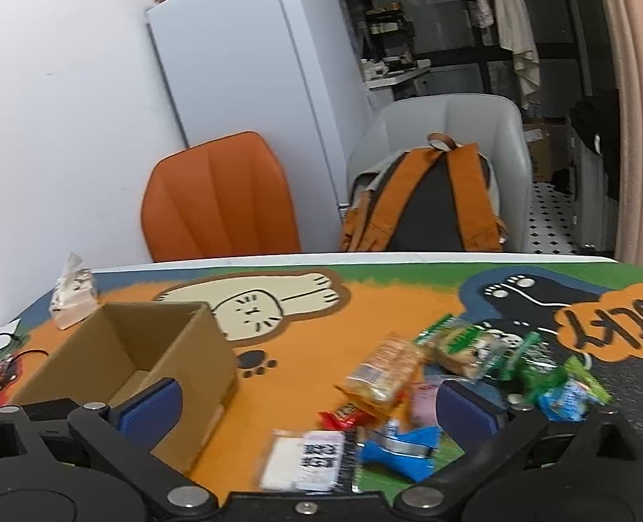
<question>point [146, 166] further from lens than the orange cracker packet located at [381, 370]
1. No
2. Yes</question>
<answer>2</answer>
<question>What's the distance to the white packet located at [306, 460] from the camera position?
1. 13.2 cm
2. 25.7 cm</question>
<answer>2</answer>
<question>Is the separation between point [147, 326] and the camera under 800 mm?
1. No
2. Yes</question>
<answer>2</answer>
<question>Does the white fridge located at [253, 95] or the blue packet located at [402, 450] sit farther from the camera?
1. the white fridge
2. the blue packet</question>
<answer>1</answer>
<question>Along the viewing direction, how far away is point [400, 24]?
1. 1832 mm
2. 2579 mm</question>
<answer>2</answer>
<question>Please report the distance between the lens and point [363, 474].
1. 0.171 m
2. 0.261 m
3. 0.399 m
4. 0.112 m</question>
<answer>2</answer>
